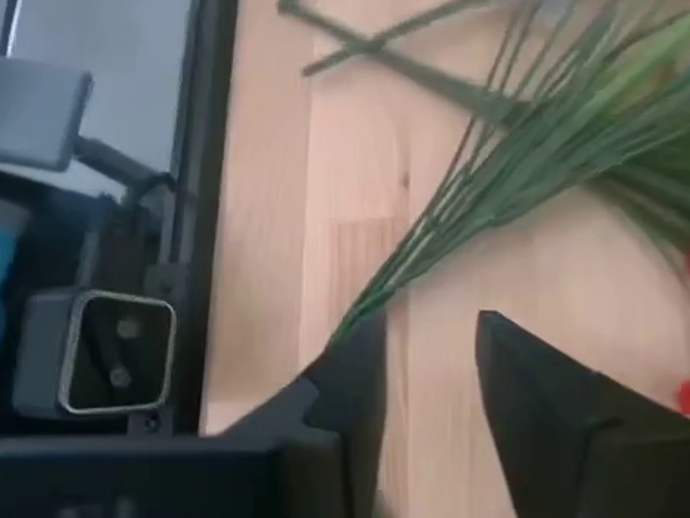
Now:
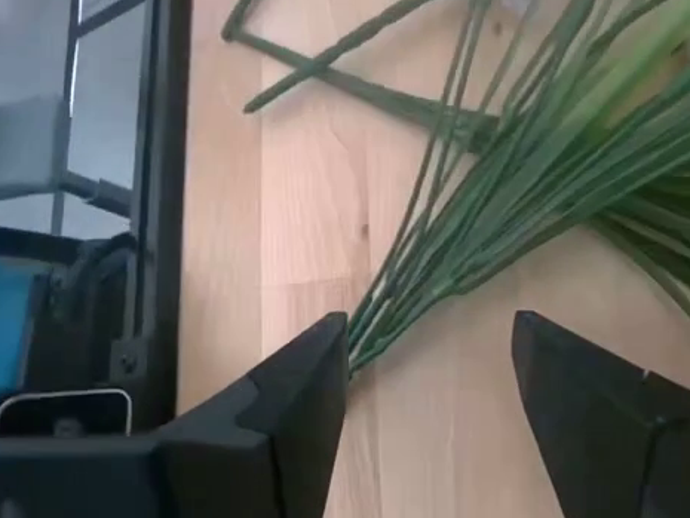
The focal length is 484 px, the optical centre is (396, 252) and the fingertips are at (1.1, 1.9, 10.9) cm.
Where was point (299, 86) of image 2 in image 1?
[351, 60]
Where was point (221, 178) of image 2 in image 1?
[267, 130]
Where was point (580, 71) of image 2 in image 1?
[596, 74]
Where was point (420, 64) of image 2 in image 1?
[462, 54]
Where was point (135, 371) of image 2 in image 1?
[173, 292]
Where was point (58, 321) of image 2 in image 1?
[117, 237]
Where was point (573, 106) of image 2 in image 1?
[589, 98]
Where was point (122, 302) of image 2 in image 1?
[160, 232]
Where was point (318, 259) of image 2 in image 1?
[361, 201]
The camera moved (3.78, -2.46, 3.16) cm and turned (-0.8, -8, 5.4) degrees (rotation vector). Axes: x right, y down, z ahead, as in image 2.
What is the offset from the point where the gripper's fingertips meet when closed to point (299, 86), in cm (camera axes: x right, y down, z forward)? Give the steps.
In image 1: (351, 60)
Lens distortion: small
With the camera's turn undone = (351, 60) rotated by (0.8, 8, -5.4) degrees = (400, 55)
Shift in x = 400 - 299 = 101 px
Pixels from centre = 400 - 396 = 4 px
Depth = (focal length * move right - pixels from centre * move ahead) / shift = (484 * 3.78 - 4 * 3.16) / 101 = (1829.52 - 12.64) / 101 = 1816.88 / 101 = 18.0 cm
Right of the camera = (x - centre x) * depth / focal length = (299 - 396) * 18.0 / 484 = -3.6 cm
Down from the camera = (y - centre y) * depth / focal length = (86 - 252) * 18.0 / 484 = -6.2 cm
Offset = (right, down, depth) - fingertips = (-3.6, -6.2, 18.0) - (1.1, 1.9, 10.9) = (-4.7, -8.1, 7.1) cm
Between the fingers? no
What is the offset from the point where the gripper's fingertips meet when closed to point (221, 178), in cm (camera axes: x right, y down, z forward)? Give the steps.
In image 1: (267, 130)
Lens distortion: small
With the camera's turn undone = (267, 130) rotated by (0.8, 8, -5.4) degrees = (326, 136)
Shift in x = 326 - 221 = 105 px
Pixels from centre = 326 - 396 = -70 px
Depth = (focal length * move right - pixels from centre * move ahead) / shift = (484 * 3.78 - (-70) * 3.16) / 105 = (1829.52 - (-221.2)) / 105 = 2050.72 / 105 = 19.5 cm
Right of the camera = (x - centre x) * depth / focal length = (221 - 396) * 19.5 / 484 = -7.1 cm
Down from the camera = (y - centre y) * depth / focal length = (178 - 252) * 19.5 / 484 = -3.0 cm
Offset = (right, down, depth) - fingertips = (-7.1, -3.0, 19.5) - (1.1, 1.9, 10.9) = (-8.2, -4.9, 8.6) cm
Between the fingers? no
